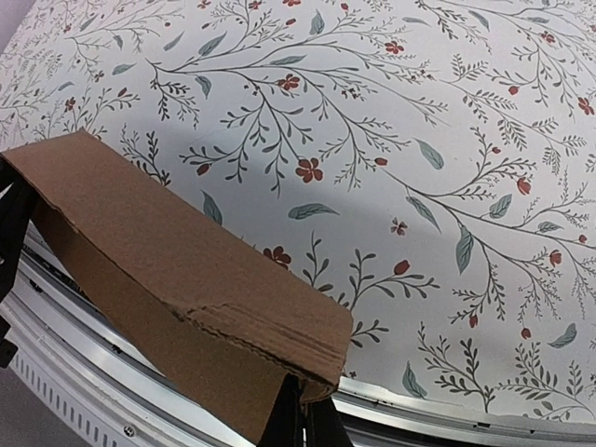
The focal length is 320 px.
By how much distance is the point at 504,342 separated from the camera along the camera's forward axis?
171 millimetres

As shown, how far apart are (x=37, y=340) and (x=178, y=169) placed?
0.230 metres

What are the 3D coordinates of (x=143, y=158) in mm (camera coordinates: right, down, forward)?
(-127, -51, 235)

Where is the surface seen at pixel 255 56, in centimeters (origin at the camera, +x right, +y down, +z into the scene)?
(-3.6, -13.5, 23.4)

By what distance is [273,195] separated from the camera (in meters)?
0.212

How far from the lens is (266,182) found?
0.214 m

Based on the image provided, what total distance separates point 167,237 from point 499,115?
0.232 metres

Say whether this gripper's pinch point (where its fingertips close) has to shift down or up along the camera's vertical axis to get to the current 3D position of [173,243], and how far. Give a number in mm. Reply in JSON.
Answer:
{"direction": "up", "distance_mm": 44}

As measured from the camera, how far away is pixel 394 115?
0.208 metres

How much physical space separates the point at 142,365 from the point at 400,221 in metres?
0.217

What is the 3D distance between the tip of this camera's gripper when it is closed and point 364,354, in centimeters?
10.5

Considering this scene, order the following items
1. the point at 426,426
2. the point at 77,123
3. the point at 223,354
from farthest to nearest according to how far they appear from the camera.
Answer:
the point at 77,123, the point at 426,426, the point at 223,354

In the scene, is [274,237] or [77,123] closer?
[274,237]

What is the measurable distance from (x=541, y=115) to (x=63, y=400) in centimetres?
48.6

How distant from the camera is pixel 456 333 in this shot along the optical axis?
17.7 cm

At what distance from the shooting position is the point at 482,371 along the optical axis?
0.170 meters

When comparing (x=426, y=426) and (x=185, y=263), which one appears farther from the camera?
(x=426, y=426)

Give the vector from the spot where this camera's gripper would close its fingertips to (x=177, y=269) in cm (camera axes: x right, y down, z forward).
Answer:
(-4.4, -3.6, 1.2)

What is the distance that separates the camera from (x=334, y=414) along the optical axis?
70mm

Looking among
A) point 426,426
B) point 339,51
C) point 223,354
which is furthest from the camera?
point 339,51

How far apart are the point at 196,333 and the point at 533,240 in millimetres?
217

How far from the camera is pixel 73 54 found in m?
0.286

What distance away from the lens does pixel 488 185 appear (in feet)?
0.622

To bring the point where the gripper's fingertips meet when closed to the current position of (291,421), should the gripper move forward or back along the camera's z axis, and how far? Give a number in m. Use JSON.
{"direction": "back", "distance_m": 0.028}

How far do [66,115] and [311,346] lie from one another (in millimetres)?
342

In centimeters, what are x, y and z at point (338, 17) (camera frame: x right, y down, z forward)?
(3.3, -17.3, 23.0)

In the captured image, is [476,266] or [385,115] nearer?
[476,266]
